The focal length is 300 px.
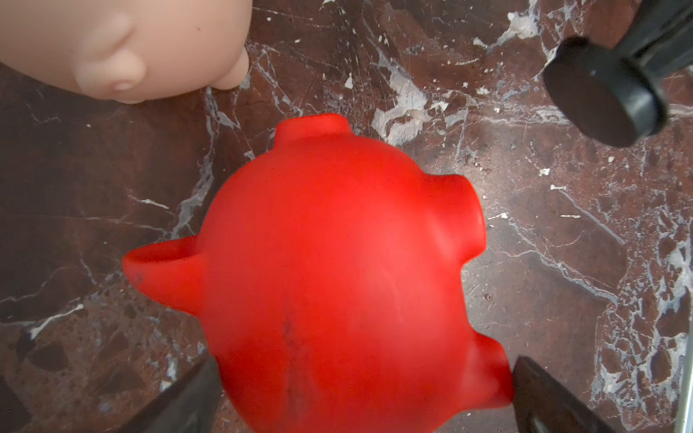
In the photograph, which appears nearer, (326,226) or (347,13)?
(326,226)

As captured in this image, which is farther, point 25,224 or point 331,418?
point 25,224

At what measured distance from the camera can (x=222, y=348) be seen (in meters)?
0.093

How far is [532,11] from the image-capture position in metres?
0.187

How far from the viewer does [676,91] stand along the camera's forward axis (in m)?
0.203

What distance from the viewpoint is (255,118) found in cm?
17.0

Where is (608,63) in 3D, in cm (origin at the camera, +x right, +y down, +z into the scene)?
(6.5, -3.6, 6.8)

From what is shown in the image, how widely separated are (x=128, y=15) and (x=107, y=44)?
0.033ft

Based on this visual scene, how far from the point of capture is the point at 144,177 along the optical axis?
165mm

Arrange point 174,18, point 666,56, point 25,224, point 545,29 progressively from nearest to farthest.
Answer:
1. point 666,56
2. point 174,18
3. point 25,224
4. point 545,29

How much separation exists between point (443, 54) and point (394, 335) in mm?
169

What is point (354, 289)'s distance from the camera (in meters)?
0.078

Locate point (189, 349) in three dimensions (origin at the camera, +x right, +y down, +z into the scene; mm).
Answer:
(-86, 69, 172)

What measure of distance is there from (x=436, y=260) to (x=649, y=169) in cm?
23.7

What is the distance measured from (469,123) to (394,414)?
0.535 ft

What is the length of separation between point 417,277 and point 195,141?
0.474 ft

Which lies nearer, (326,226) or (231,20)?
(326,226)

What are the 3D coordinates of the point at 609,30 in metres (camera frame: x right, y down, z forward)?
(0.188, -0.124, 0.194)

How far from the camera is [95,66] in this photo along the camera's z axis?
92 millimetres

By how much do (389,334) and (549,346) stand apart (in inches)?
7.38

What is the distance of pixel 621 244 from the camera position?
203 millimetres

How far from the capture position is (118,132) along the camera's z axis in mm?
162

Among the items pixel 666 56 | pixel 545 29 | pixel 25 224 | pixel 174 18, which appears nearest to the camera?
pixel 666 56
